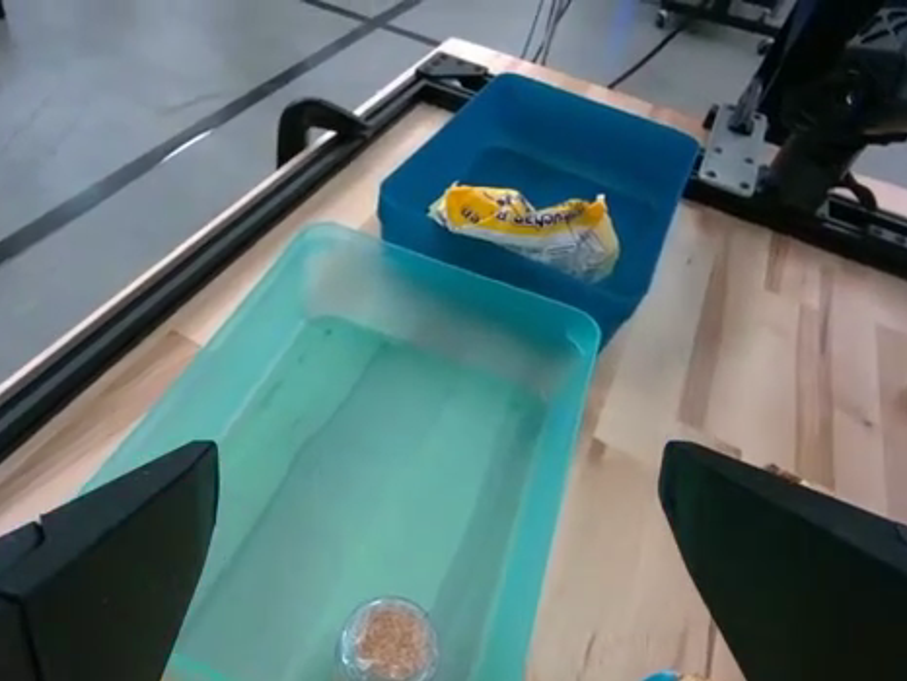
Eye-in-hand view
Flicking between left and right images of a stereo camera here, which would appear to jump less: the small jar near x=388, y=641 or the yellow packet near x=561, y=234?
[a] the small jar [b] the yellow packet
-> b
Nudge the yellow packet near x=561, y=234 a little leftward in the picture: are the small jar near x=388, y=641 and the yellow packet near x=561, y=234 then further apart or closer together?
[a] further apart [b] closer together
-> b
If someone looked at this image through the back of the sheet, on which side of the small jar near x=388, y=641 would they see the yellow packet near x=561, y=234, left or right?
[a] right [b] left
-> b
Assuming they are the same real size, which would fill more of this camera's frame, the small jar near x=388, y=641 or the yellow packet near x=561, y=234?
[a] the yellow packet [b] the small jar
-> b
